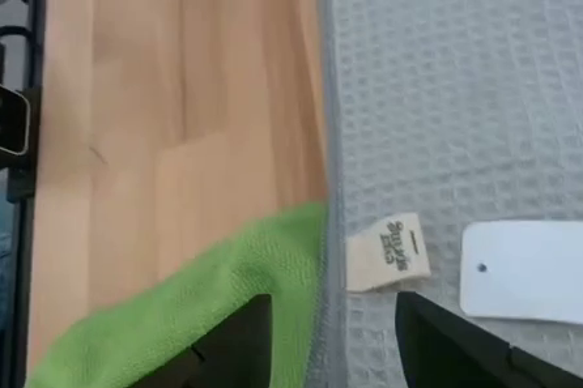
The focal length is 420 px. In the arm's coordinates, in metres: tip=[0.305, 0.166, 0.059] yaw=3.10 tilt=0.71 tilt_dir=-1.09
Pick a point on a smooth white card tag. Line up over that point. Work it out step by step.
Smooth white card tag: pixel (547, 273)
Spot straight below the gripper: (384, 320)
Error right in the image ≈ 0.059 m
Error up in the image ≈ 0.015 m
Image right, in the arm's axes = (cos(yaw), sin(yaw)) = (cos(3.10), sin(3.10)) = (-0.999, 0.042)
Image up, in the arm's axes = (-sin(yaw), cos(yaw)) = (-0.042, -0.999)
Move = error right · image right + error up · image up = 0.059 · (-0.999, 0.042) + 0.015 · (-0.042, -0.999) = (-0.060, -0.013) m
Target = tip + move = (0.305, 0.166) + (-0.060, -0.013) = (0.245, 0.153) m
Length of the move = √((-0.060)² + (-0.013)²) = 0.061 m
Lined up already (within 0.02 m)? 0.061 ≥ 0.02, so no
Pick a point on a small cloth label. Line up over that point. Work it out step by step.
Small cloth label: pixel (387, 251)
Spot straight below the gripper: (384, 320)
Error right in the image ≈ 0.003 m
Error up in the image ≈ 0.028 m
Image right, in the arm's axes = (cos(yaw), sin(yaw)) = (cos(3.10), sin(3.10)) = (-0.999, 0.042)
Image up, in the arm's axes = (-sin(yaw), cos(yaw)) = (-0.042, -0.999)
Move = error right · image right + error up · image up = 0.003 · (-0.999, 0.042) + 0.028 · (-0.042, -0.999) = (-0.004, -0.028) m
Target = tip + move = (0.305, 0.166) + (-0.004, -0.028) = (0.301, 0.138) m
Length of the move = √((-0.004)² + (-0.028)²) = 0.028 m
Lined up already (within 0.02 m)? 0.028 ≥ 0.02, so no
